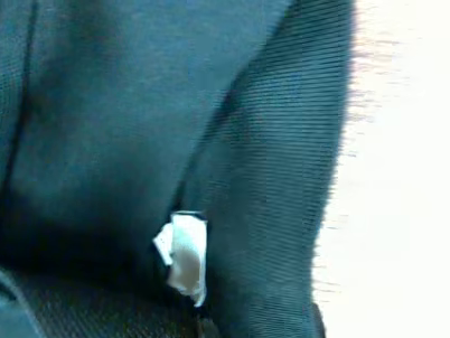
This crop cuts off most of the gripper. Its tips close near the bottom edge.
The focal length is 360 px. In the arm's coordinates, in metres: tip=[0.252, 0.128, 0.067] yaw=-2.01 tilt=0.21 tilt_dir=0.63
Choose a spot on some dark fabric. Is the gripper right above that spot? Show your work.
Dark fabric: pixel (52, 119)
Spot straight below the gripper: (210, 265)
Offset right in the picture ≈ -0.063 m
Offset up in the picture ≈ 0.049 m
Picture right, in the arm's axes = (cos(yaw), sin(yaw)) = (cos(-2.01), sin(-2.01)) = (-0.425, -0.905)
Picture up, in the arm's axes = (-sin(yaw), cos(yaw)) = (0.905, -0.425)
Move = offset right × picture right + offset up × picture up = -0.063 × (-0.425, -0.905) + 0.049 × (0.905, -0.425) = (0.071, 0.036) m
New position = tip + move = (0.252, 0.128) + (0.071, 0.036) = (0.323, 0.164) m
Length of the move = √(0.071² + 0.036²) = 0.080 m
Lined up (within 0.02 m)? 0.080 ≥ 0.02, so no
